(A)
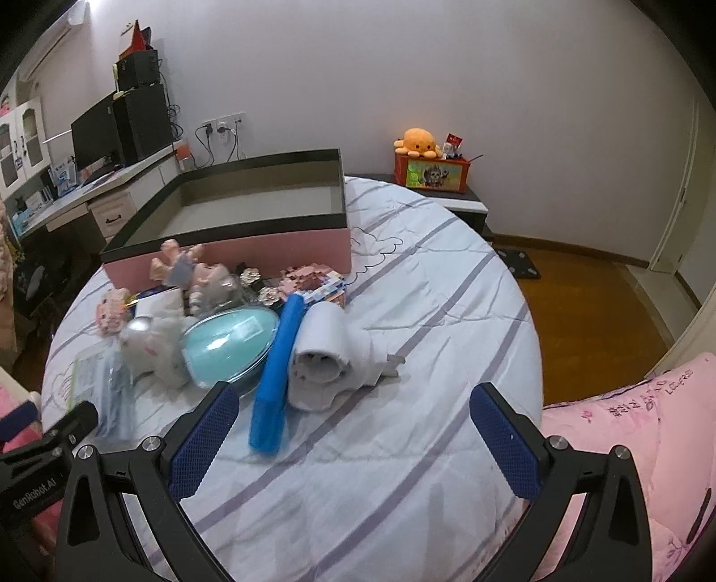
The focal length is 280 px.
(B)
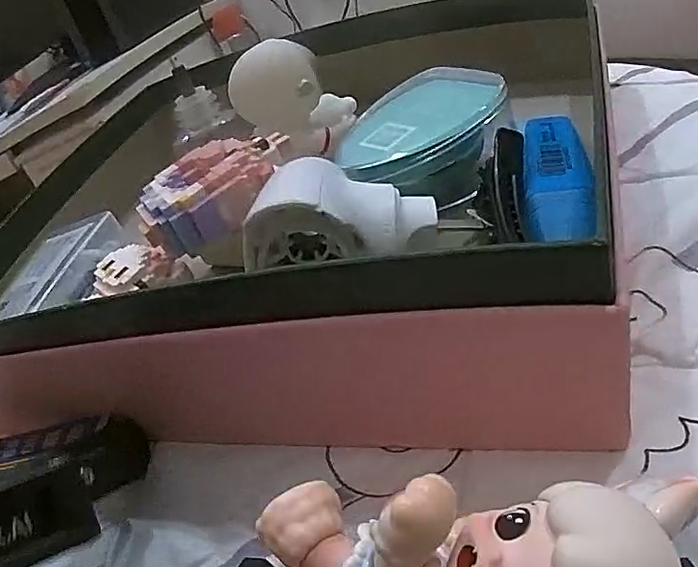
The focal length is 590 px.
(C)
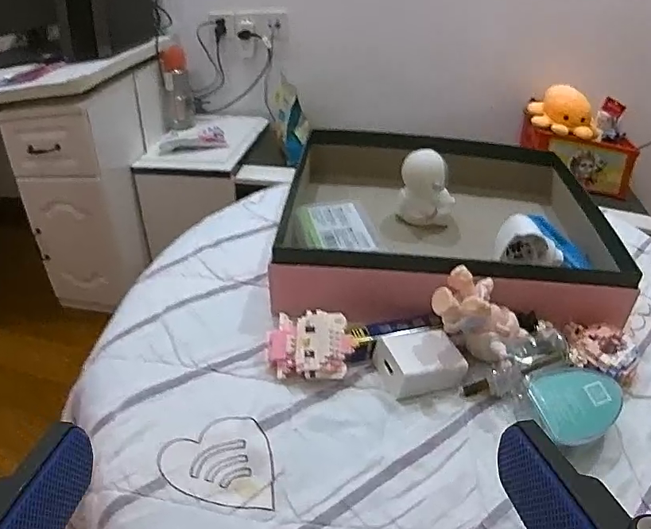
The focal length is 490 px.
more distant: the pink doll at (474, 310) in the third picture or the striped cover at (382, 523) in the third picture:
pink doll
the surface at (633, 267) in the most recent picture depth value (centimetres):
32.6
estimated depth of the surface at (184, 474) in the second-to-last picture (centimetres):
17.0
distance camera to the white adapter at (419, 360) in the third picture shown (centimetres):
29.7
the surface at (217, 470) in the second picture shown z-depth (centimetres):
16.6
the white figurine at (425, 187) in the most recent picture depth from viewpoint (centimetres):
42.9
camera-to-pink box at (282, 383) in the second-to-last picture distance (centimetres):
14.2
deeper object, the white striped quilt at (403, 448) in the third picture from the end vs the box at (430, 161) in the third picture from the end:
box
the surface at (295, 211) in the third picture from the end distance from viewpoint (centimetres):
33.5
